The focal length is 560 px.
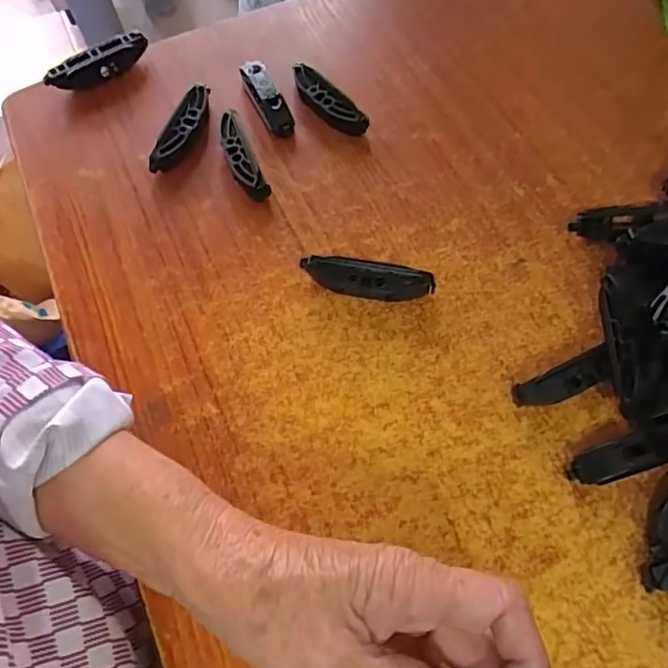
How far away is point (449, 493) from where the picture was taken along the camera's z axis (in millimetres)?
299

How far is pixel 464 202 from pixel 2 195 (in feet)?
1.84

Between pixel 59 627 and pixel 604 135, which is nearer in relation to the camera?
pixel 59 627

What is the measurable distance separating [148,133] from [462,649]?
378 millimetres

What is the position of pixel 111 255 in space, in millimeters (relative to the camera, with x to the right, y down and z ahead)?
(-147, -52, 372)

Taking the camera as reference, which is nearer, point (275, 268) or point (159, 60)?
point (275, 268)

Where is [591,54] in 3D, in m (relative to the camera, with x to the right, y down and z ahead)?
(0.213, -0.231, 0.468)

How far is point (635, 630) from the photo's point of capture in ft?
0.88

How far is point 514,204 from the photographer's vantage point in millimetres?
377

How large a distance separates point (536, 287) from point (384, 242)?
0.325ft

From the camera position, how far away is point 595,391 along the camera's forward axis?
318mm

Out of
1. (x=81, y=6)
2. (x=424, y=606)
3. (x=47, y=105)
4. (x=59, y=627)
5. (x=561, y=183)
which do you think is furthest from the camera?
(x=81, y=6)

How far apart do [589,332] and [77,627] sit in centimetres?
30.5

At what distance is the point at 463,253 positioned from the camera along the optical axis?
1.191 ft

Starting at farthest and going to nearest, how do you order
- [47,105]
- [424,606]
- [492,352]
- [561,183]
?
[47,105], [561,183], [492,352], [424,606]

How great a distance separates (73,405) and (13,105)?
313mm

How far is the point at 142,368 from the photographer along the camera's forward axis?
0.34 metres

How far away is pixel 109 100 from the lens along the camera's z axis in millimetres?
438

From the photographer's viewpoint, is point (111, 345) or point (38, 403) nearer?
point (38, 403)

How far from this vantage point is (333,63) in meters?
0.46

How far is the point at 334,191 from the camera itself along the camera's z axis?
0.39m

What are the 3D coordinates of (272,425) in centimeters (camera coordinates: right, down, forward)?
(-3.5, 5.2, 32.0)

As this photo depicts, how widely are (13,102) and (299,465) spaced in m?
0.36
